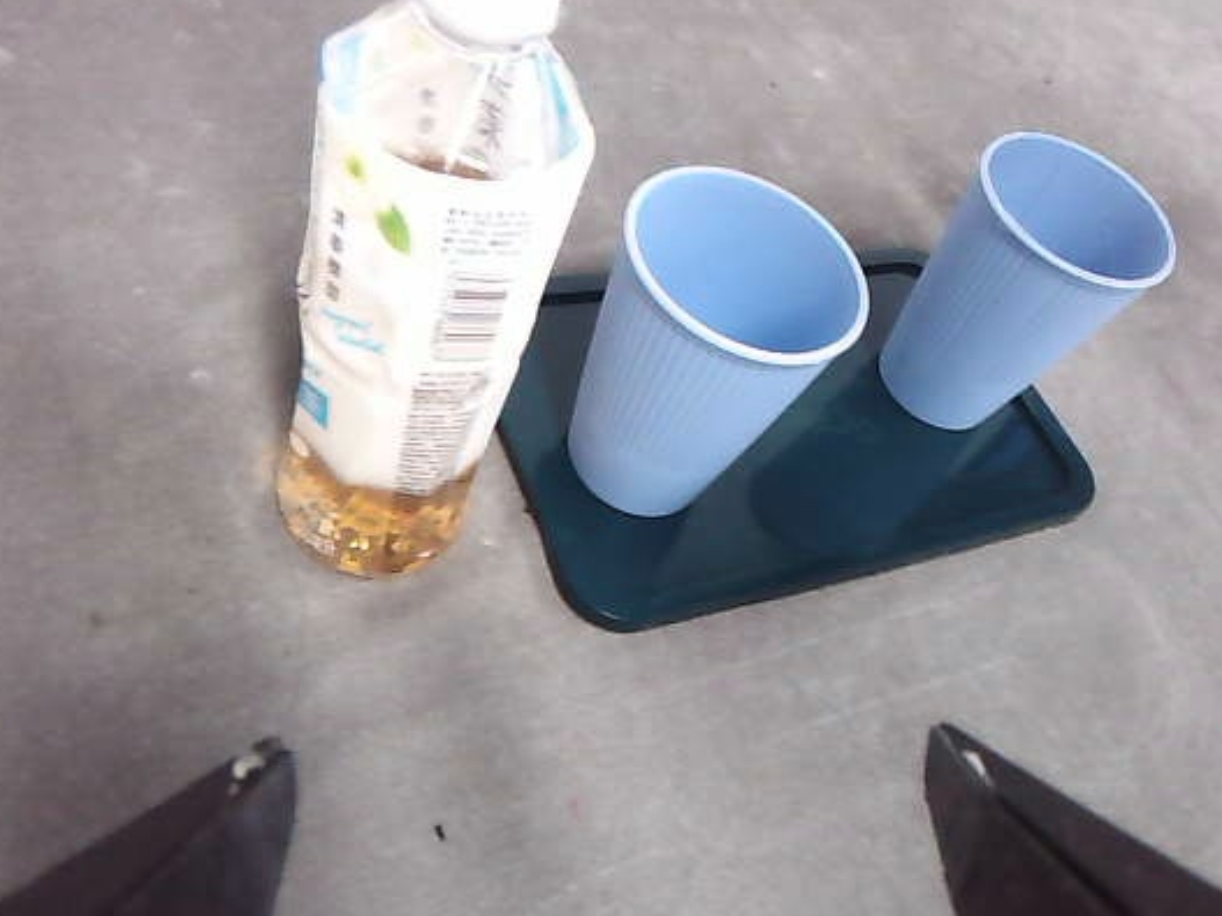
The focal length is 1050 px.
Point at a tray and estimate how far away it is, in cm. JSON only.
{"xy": [852, 490], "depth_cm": 43.8}
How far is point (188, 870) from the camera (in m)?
0.097
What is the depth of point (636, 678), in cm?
36.5
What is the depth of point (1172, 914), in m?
0.080
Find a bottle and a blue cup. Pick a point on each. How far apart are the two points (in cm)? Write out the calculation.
Bottle: pixel (453, 142), depth ≈ 22.7 cm
Blue cup: pixel (738, 293), depth ≈ 37.8 cm
Gap across the image ≈ 7.9 cm
Depth gap = 37.8 - 22.7 = 15.1 cm
Straight-line distance = √(gap across the image² + depth gap²) = √(7.9² + 15.1²) = 17.0 cm
